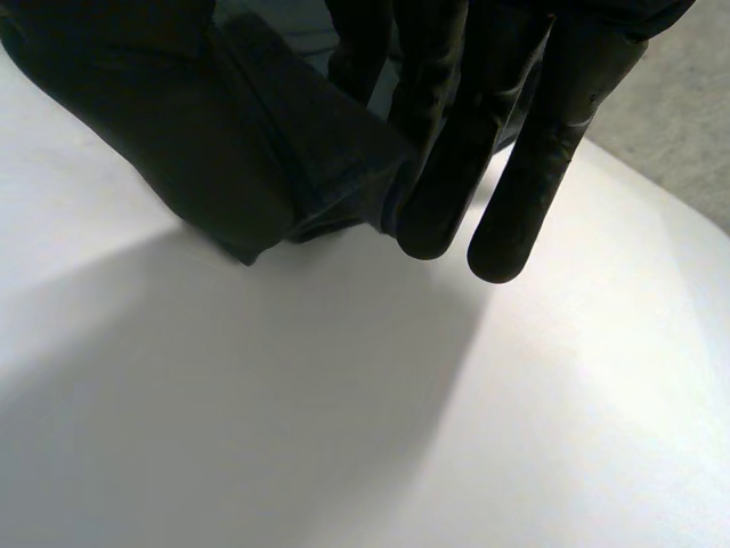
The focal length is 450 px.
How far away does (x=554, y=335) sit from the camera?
204mm

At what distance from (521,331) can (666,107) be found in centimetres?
53.0

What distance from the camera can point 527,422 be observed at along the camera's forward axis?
0.166m

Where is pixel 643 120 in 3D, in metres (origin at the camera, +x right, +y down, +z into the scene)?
(0.364, -0.193, 0.573)

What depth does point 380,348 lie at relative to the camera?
16.0 cm

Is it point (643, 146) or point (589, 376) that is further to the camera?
point (643, 146)

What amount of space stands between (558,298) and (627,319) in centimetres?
4.9

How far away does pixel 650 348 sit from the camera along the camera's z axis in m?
0.229

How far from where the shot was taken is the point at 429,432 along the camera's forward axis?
14.7 cm

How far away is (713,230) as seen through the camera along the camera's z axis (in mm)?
530

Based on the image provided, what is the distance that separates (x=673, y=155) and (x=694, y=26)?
148 millimetres

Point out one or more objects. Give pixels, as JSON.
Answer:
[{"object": "hem", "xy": [340, 171]}]

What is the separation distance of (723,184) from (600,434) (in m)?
0.561

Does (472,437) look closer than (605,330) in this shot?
Yes

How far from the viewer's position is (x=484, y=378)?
171 mm

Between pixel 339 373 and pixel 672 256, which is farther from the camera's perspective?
pixel 672 256

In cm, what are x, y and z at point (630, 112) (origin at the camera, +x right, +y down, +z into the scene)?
(34.8, -20.4, 57.6)

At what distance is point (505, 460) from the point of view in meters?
0.152
